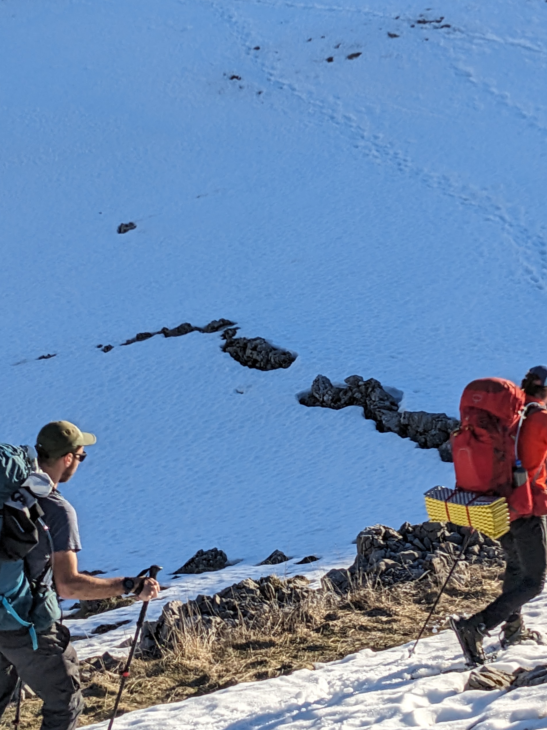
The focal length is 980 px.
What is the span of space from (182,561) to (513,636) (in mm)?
5047

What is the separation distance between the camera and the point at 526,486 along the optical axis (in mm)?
5946

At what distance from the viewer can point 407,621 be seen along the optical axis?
25.3 ft

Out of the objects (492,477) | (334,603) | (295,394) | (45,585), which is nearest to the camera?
(45,585)

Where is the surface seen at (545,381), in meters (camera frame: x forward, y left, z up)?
(6.05, -1.66, -0.10)

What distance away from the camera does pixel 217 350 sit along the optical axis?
1617 cm

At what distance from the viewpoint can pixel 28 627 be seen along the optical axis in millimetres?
4574

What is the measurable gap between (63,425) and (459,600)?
421 cm

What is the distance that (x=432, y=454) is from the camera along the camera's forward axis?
12.6 m

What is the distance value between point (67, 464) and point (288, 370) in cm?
1045

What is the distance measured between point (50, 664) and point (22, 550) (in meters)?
0.69

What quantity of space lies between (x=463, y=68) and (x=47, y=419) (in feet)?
51.0

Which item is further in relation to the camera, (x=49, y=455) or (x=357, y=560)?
(x=357, y=560)

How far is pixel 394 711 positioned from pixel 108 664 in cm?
260

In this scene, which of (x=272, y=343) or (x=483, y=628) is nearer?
(x=483, y=628)

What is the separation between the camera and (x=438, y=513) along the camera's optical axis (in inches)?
246

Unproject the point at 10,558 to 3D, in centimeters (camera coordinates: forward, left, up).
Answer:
(442, 117, -85)

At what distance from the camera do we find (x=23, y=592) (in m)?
4.53

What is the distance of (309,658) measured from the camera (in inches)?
285

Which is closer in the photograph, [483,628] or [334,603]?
[483,628]

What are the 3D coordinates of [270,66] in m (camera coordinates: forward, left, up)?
(28.05, 0.09, 8.72)

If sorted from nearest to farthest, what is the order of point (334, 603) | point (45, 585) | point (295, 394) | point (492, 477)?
point (45, 585) → point (492, 477) → point (334, 603) → point (295, 394)

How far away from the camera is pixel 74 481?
13968mm
